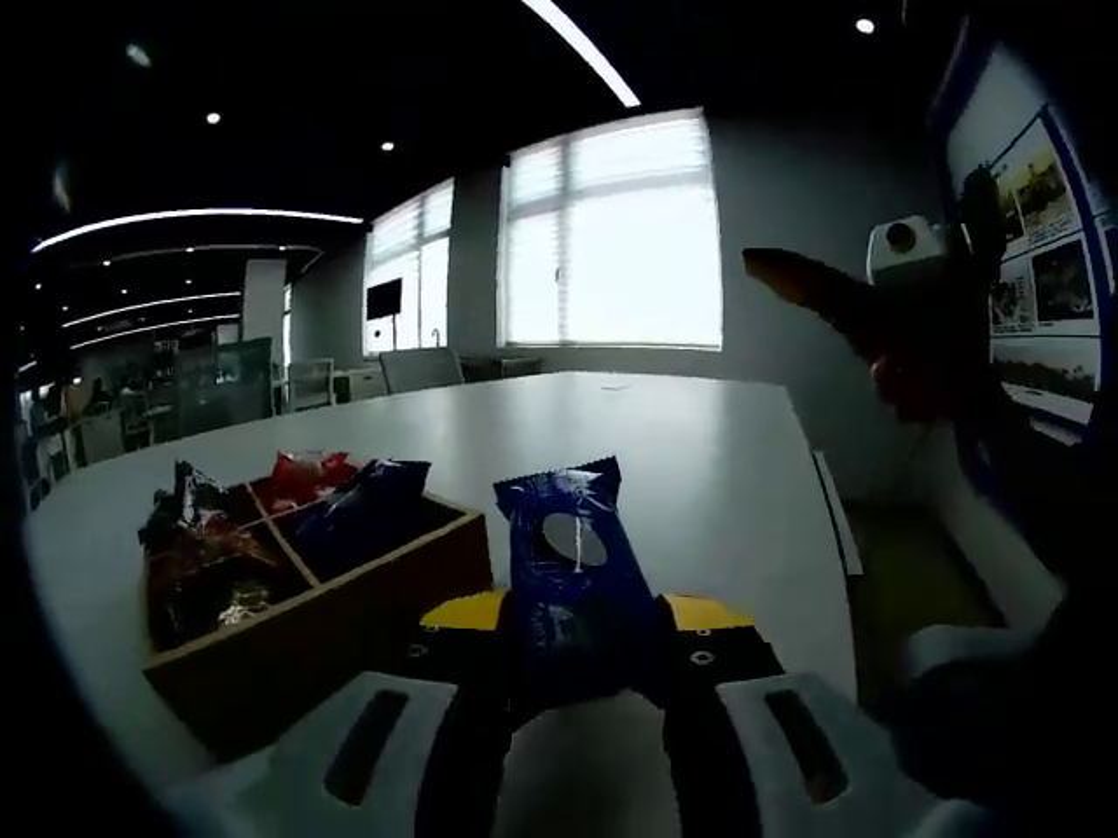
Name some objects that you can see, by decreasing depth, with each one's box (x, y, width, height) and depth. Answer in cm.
- black monitor: [367, 279, 35, 42], 307.2 cm
- red snack packet: [259, 452, 99, 61], 21.9 cm

